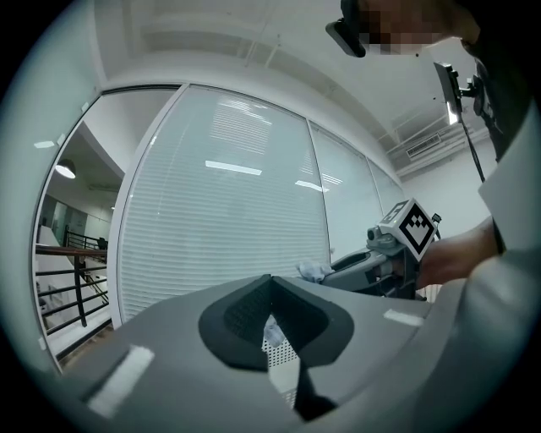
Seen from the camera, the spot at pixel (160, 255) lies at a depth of 41.7 centimeters.
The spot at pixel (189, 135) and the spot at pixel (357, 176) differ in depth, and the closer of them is the spot at pixel (189, 135).
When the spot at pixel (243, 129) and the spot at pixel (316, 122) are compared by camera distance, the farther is the spot at pixel (316, 122).
